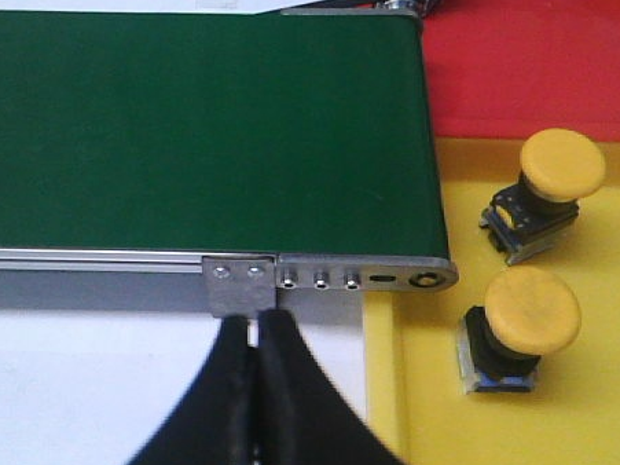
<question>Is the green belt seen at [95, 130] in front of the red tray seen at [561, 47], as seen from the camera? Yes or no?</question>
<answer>Yes.</answer>
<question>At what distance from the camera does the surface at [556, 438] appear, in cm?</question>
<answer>About 34.1 centimetres.</answer>
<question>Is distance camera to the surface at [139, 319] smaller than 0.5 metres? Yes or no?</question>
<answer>Yes.</answer>
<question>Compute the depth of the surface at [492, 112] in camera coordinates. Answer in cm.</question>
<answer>About 43.4 centimetres.</answer>
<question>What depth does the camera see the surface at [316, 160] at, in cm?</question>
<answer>About 32.7 centimetres.</answer>
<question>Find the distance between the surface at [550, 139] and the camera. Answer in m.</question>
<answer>About 0.330 metres.</answer>
